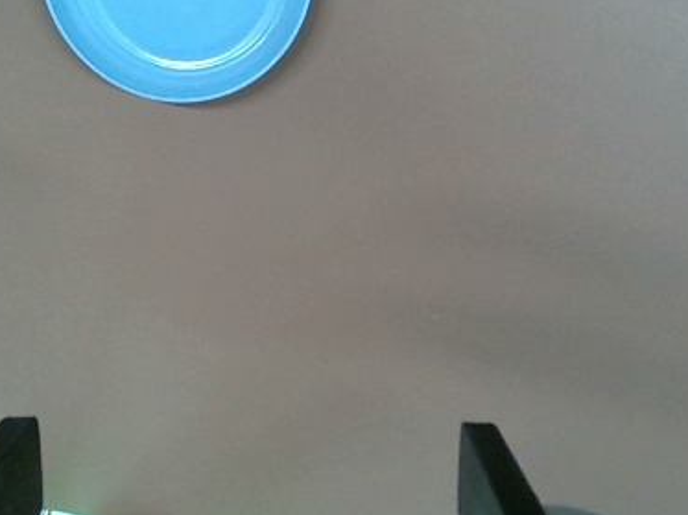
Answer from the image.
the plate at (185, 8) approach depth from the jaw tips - 39.2 centimeters
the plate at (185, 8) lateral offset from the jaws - left: 7.4 centimeters
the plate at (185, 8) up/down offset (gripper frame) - up: 14.3 centimeters
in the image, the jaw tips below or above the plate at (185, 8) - below
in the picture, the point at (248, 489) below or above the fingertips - below
